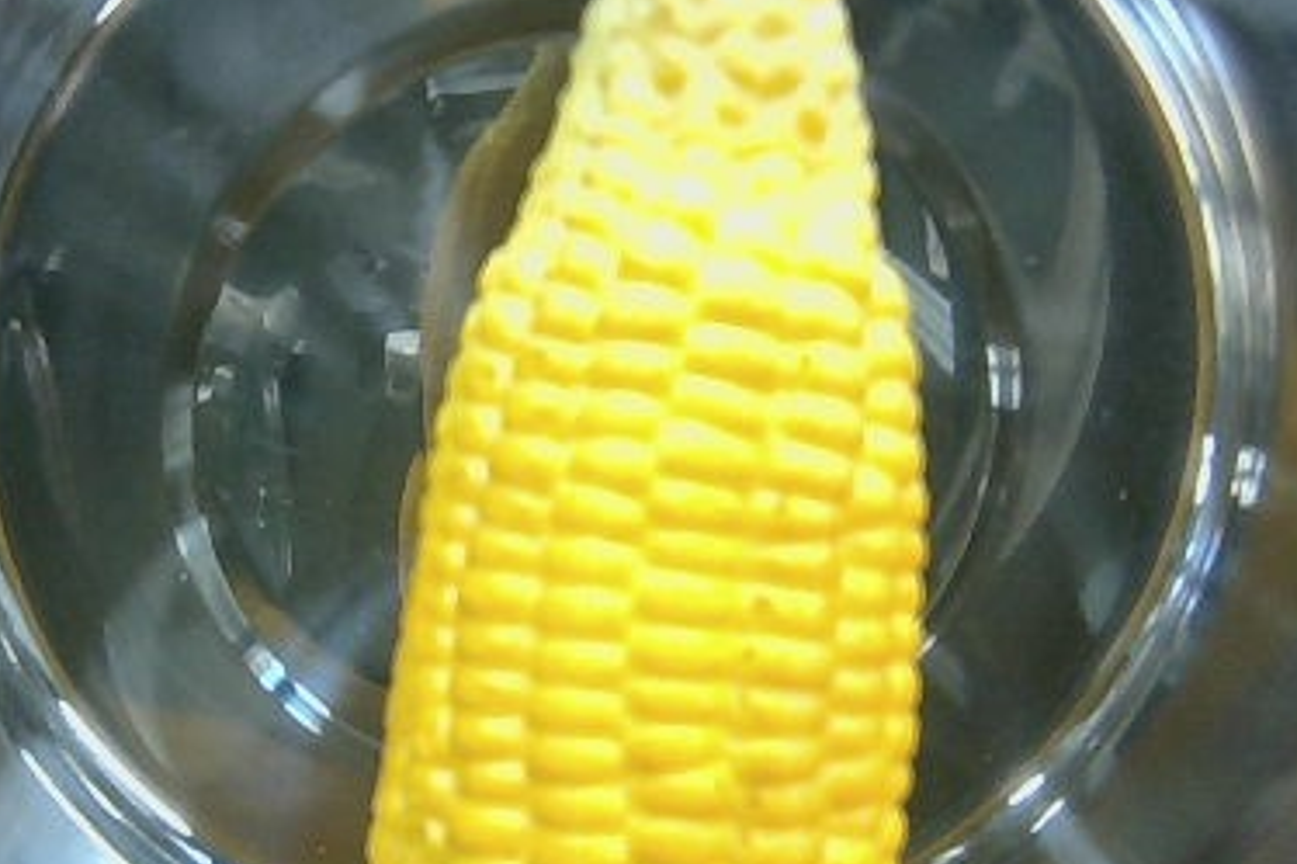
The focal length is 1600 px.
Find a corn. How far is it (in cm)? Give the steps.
Location: (646, 772)
Opposite edges: (411, 580), (917, 639)
Size in pixels = sqrt((917 - 411)^2 + (639 - 580)^2) = 509 px
Physical size ≈ 4.3 cm
Depth = focal length * physical size / size in pixels = 1600 * 4.3 / 509 = 13.5 cm
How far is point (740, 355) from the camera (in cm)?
12.6
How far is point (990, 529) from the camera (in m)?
0.255
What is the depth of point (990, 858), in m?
0.254
